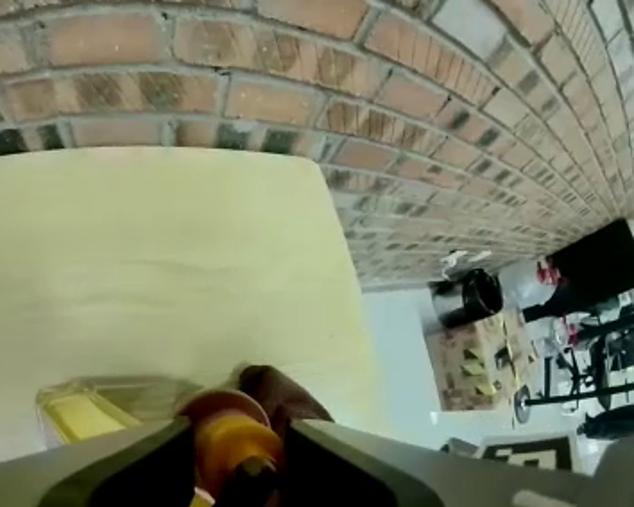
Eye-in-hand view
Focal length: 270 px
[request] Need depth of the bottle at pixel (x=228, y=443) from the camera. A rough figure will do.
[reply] 8 centimeters
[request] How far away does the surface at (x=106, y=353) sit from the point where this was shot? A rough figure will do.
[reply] 17 centimeters
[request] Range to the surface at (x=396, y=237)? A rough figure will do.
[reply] 81 centimeters
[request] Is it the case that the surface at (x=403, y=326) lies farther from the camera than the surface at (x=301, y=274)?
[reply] yes
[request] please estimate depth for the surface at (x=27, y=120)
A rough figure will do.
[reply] 18 centimeters
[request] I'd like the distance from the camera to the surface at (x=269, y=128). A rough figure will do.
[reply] 34 centimeters
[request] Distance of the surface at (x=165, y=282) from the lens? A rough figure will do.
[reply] 22 centimeters
